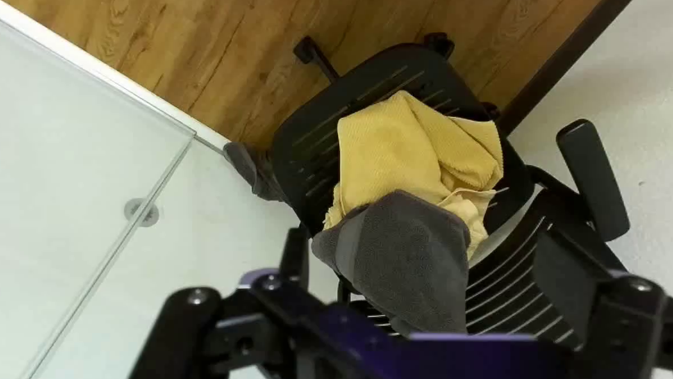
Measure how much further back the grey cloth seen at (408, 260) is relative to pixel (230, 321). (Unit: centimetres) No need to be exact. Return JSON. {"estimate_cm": 60}
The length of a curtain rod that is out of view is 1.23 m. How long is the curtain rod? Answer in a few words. 1.23 m
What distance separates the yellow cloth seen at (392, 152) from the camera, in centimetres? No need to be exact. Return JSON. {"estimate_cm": 79}
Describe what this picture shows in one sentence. A wrist or gripper camera looks down at a black chair with a yellow cloth and a grey cloth piled on it, beside a white surface and a wood-look floor.
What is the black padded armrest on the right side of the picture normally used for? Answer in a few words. Resting an arm
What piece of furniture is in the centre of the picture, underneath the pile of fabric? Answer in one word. Chair
